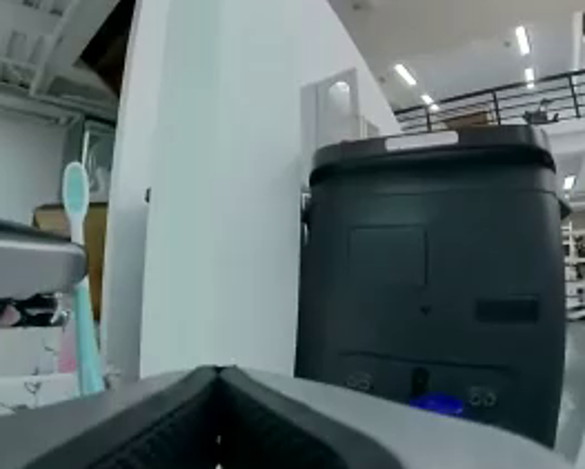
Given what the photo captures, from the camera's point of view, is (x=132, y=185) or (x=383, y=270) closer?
(x=383, y=270)

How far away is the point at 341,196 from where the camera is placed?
73.0 cm

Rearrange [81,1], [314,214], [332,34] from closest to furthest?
[314,214], [81,1], [332,34]

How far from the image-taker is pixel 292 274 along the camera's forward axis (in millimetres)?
686

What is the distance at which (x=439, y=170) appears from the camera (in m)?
0.64

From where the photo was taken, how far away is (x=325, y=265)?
73.7 centimetres

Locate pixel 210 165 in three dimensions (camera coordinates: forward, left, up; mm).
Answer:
(526, 132, 112)

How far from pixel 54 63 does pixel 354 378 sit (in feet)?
10.35

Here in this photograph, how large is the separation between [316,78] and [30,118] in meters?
3.19

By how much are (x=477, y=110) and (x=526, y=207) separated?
18.898 ft

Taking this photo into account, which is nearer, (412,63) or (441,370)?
(441,370)

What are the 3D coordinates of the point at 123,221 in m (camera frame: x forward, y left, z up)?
(1.316, 0.718, 0.050)

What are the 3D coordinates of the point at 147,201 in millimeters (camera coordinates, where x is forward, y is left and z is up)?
(1395, 639, 145)

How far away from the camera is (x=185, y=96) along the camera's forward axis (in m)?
0.58

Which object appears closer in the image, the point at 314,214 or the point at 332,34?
the point at 314,214

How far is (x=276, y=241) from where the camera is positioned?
25.63 inches

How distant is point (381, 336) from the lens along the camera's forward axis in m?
0.67

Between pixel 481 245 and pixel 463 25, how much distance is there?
6.24 m

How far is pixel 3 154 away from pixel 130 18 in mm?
2243

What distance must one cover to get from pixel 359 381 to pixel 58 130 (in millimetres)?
4061

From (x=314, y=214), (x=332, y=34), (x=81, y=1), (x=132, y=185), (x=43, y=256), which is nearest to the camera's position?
(x=43, y=256)

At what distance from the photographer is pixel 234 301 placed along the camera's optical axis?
0.56 m

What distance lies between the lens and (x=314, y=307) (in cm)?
74.1
